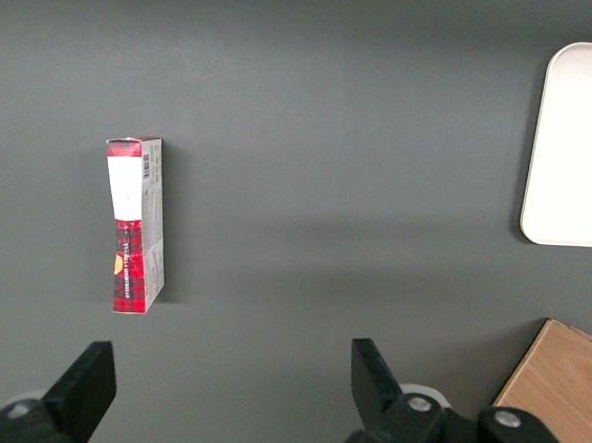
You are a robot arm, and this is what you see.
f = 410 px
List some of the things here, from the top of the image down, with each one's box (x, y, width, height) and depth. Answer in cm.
1. white tray: [521, 43, 71, 203]; 54.2 cm
2. red white box: [107, 137, 58, 177]; 43.3 cm

